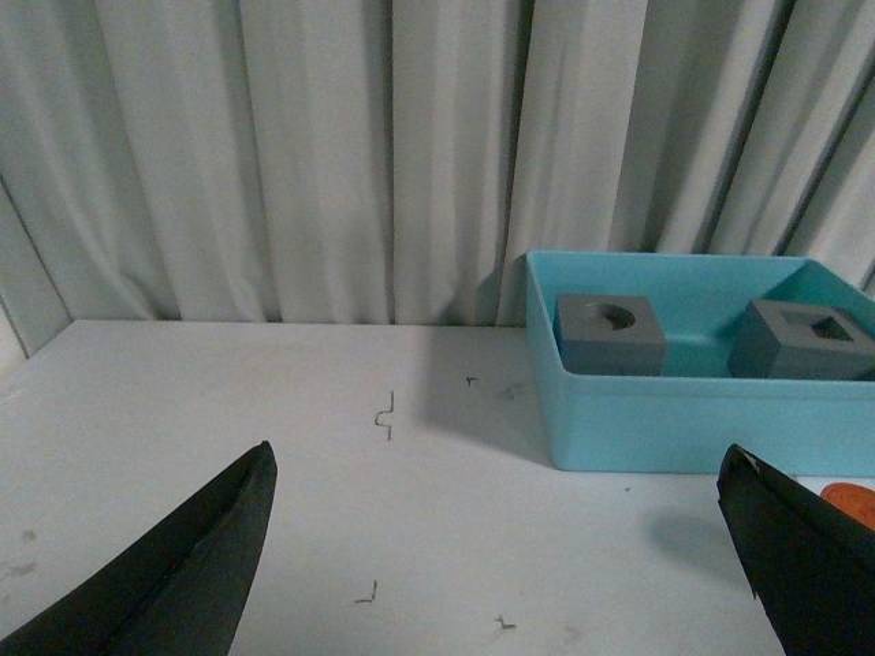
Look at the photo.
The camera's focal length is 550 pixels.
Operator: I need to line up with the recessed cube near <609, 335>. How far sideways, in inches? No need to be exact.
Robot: right: 6 inches
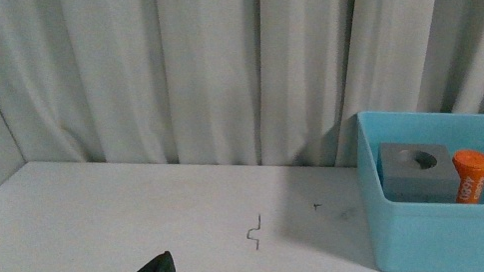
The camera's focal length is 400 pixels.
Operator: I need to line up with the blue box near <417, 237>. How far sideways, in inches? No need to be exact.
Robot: right: 5 inches
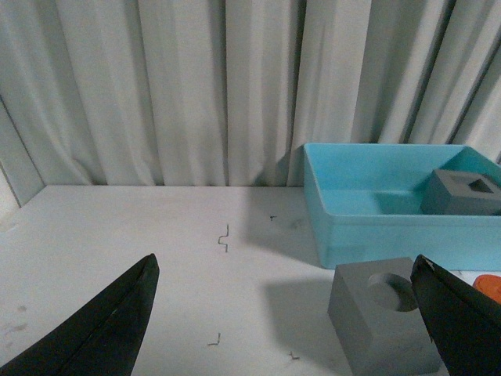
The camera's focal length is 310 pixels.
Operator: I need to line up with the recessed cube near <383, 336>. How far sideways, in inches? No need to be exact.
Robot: right: 4 inches
